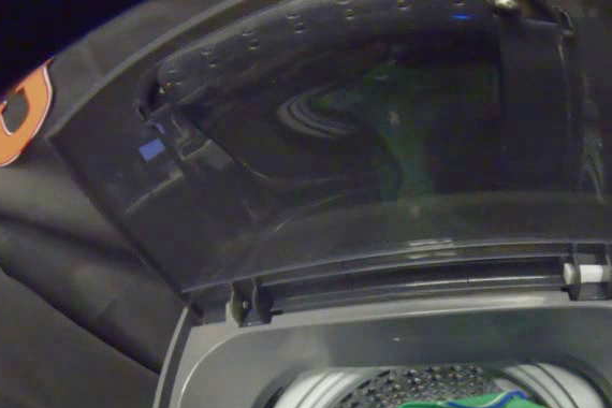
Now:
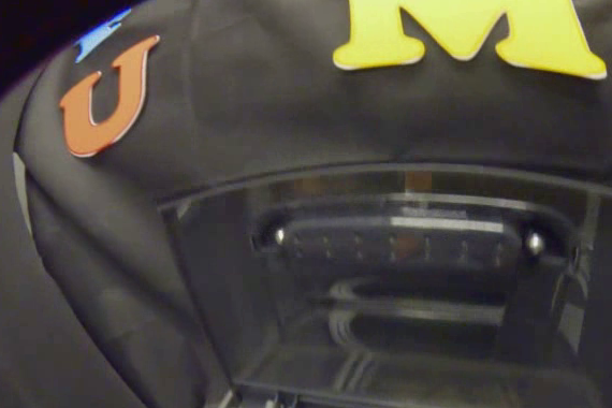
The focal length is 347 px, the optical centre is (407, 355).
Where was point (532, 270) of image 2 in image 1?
[513, 31]
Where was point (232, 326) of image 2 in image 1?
[154, 217]
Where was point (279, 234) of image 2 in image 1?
[164, 87]
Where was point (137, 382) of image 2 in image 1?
[137, 351]
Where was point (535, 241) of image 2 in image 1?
out of view
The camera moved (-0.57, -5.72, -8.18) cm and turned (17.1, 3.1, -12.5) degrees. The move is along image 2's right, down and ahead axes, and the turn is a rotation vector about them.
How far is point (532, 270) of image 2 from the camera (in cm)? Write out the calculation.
Match in image 1: (513, 31)
Lens distortion: too large to triangulate
Estimated depth ≈ 18.9 cm
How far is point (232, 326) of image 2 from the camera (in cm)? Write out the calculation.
Match in image 1: (154, 217)
Lens distortion: too large to triangulate
Estimated depth ≈ 25.9 cm
